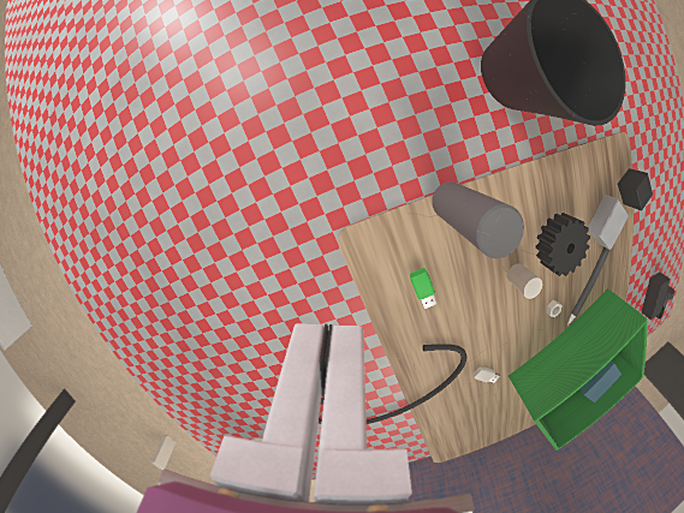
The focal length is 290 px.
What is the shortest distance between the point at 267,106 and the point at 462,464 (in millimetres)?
787

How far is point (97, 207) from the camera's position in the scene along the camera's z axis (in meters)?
0.215

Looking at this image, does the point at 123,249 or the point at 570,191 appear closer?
the point at 570,191

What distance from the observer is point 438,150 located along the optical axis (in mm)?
199

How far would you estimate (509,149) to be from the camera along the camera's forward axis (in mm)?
195

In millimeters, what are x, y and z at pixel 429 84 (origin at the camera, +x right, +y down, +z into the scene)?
(65, -129, 179)

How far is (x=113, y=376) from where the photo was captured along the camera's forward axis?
1234 mm

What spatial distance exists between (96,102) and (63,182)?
0.337 feet

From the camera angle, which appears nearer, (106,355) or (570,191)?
(570,191)

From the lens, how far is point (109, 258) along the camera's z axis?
0.775 feet

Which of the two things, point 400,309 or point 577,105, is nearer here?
point 577,105

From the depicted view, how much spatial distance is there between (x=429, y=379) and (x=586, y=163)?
0.912 ft

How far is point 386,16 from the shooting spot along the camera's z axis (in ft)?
0.520

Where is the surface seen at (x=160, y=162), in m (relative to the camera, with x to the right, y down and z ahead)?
(-0.156, -0.079, 0.201)

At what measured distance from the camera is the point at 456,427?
0.326 meters

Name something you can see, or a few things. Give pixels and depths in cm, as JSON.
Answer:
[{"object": "cylinder", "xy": [480, 219], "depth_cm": 13.2}, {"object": "plug", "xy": [423, 287], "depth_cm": 23.0}, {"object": "cup", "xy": [559, 60], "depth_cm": 13.7}, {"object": "pen", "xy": [589, 284], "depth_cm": 23.4}, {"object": "cap", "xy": [524, 280], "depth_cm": 20.9}, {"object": "USB stick", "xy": [486, 374], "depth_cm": 27.5}]

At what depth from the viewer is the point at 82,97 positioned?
0.559 ft

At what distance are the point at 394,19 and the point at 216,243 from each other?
23.2 centimetres
